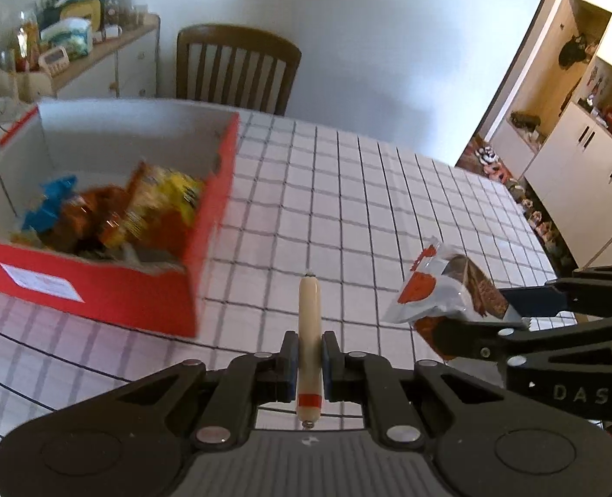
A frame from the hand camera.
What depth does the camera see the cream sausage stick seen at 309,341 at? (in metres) 0.133 m.
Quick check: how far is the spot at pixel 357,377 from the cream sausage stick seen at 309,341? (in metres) 0.044 m.
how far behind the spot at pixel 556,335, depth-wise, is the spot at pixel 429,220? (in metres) 0.341 m.
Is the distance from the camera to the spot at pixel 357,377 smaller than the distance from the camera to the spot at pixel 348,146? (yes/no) Yes.
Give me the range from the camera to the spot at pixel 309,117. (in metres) 1.163 m.
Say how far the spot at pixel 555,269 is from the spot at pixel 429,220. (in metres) 2.070 m.
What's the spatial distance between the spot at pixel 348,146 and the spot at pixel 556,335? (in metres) 0.462 m.
